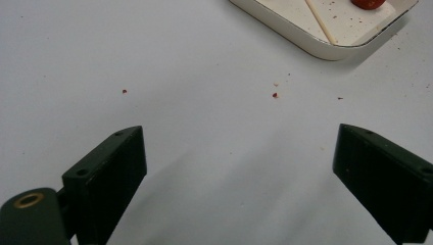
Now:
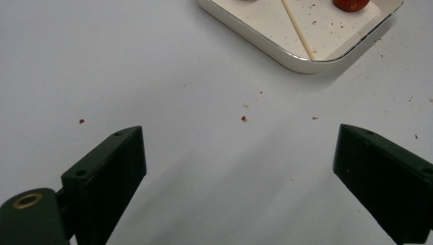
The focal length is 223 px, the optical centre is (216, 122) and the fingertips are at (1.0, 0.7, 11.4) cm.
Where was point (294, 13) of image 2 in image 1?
[315, 8]
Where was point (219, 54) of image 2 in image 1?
[247, 40]
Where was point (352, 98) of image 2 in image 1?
[373, 83]
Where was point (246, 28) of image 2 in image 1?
[273, 15]
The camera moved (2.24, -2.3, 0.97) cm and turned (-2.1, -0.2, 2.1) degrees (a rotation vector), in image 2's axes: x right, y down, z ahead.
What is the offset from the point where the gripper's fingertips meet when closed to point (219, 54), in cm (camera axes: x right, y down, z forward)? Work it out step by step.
Same point in image 1: (247, 40)
Lens distortion: small
With the camera's turn undone = (247, 40) rotated by (2.1, 0.2, -2.1) degrees = (245, 29)
Disparity in x = 245 − 219 = 26 px
Pixels from centre = 245 − 216 = 29 px
Depth = (focal length × move right − pixels from centre × move ahead) ÷ disparity = (223 × 2.24 − 29 × 0.97) ÷ 26 = (499.52 − 28.13) ÷ 26 = 471.39 ÷ 26 = 18.1 cm
Right of the camera = (x − centre x) × depth ÷ focal length = (219 − 216) × 18.1 ÷ 223 = 0.2 cm
Down from the camera = (y − centre y) × depth ÷ focal length = (54 − 122) × 18.1 ÷ 223 = -5.5 cm
Offset = (right, down, depth) − fingertips = (0.2, -5.5, 18.1) − (1.0, 0.7, 11.4) = (-0.8, -6.2, 6.7) cm
If I closed now, would that point be between the fingertips? no
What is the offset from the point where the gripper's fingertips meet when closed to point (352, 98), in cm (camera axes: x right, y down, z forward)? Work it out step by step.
Same point in image 1: (373, 83)
Lens distortion: small
With the camera's turn undone = (373, 83) rotated by (2.1, 0.2, -2.1) degrees = (374, 69)
Disparity in y = 69 − 98 = -29 px
Pixels from centre = 69 − 122 = -53 px
Depth = (focal length × move down − pixels from centre × move ahead) ÷ disparity = (223 × (-2.3) − (-53) × 0.97) ÷ (-29) = (-512.9 − (-51.41)) ÷ (-29) = -461.49 ÷ (-29) = 15.9 cm
Right of the camera = (x − centre x) × depth ÷ focal length = (352 − 216) × 15.9 ÷ 223 = 9.7 cm
Down from the camera = (y − centre y) × depth ÷ focal length = (98 − 122) × 15.9 ÷ 223 = -1.7 cm
Offset = (right, down, depth) − fingertips = (9.7, -1.7, 15.9) − (1.0, 0.7, 11.4) = (8.7, -2.4, 4.5) cm
If I closed now, would that point be between the fingertips? no
